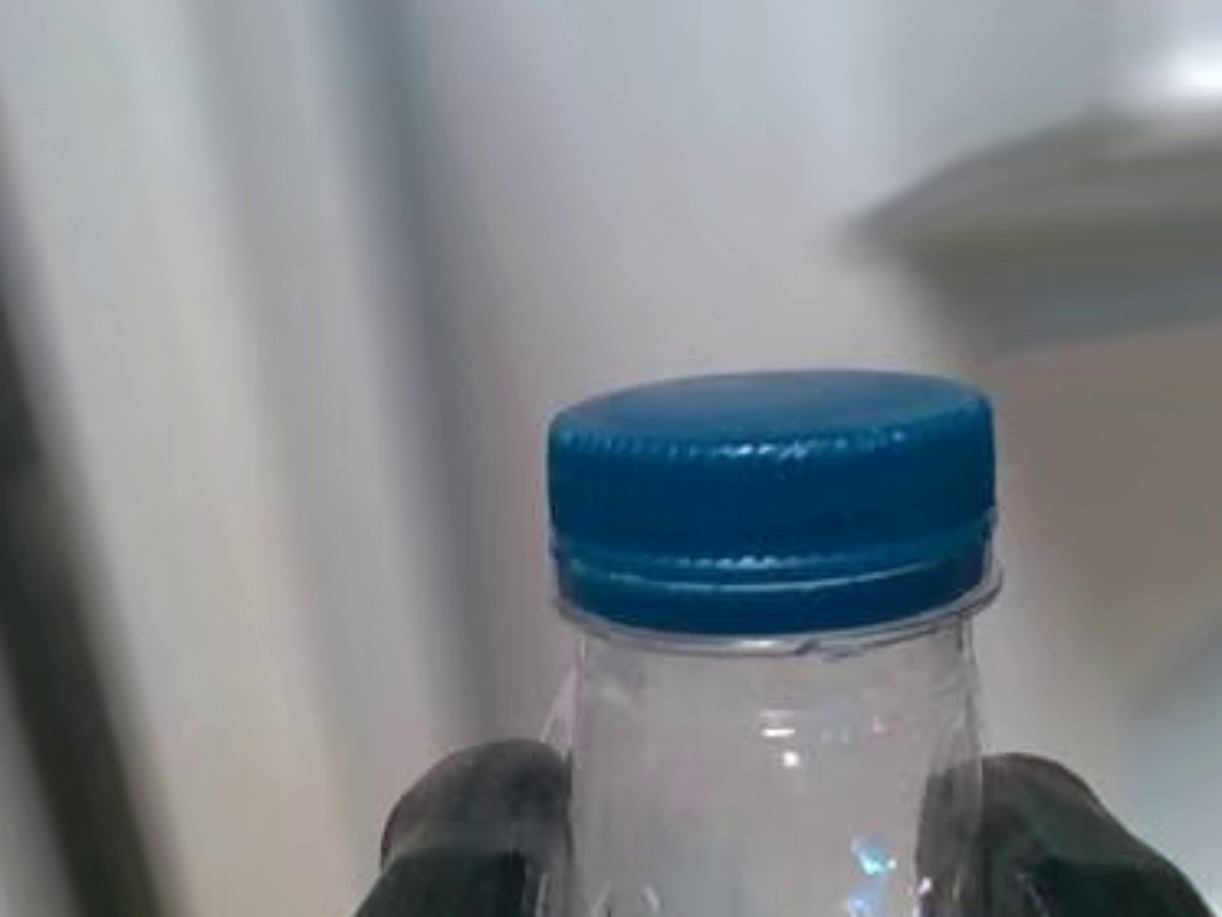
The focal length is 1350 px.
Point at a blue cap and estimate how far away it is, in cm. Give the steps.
Location: (737, 501)
Edges: (550, 504), (993, 504)
Apparent size = 993 - 550 = 443 px
Physical size ~ 2.6 cm
Depth = focal length * physical size / apparent size = 1350 * 2.6 / 443 = 7.9 cm
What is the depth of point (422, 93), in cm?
22.3
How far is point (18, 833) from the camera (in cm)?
23.7
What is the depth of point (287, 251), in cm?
22.7
